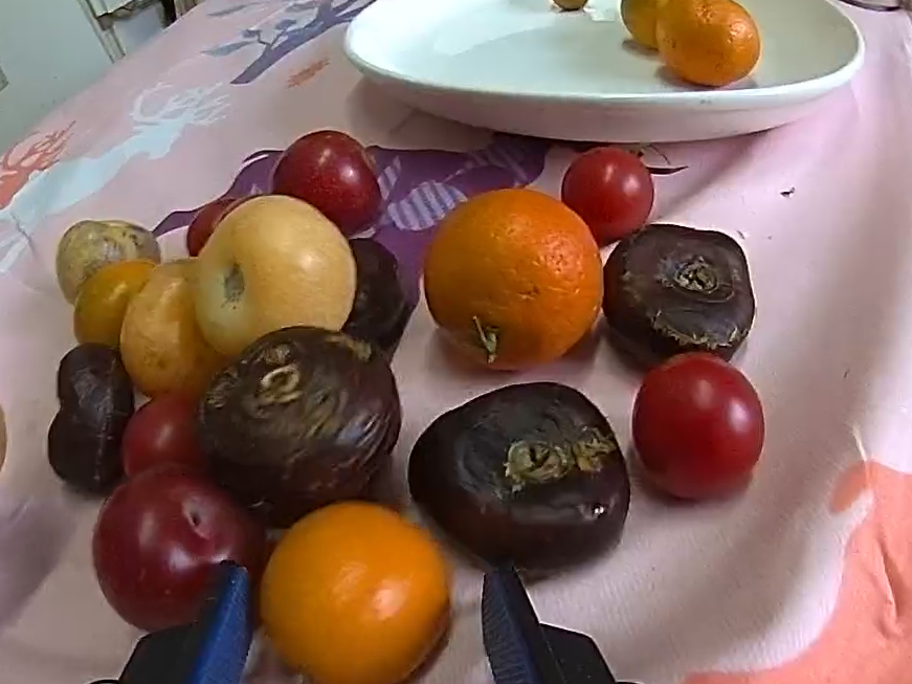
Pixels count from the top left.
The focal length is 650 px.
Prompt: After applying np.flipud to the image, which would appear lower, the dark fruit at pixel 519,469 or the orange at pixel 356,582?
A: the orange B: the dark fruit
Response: B

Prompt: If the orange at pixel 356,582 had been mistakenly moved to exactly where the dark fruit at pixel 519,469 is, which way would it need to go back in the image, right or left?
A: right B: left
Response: B

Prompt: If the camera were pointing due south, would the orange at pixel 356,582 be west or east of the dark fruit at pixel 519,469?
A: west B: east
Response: B

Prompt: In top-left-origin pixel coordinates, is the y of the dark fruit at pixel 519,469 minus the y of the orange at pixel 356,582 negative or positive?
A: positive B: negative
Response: B

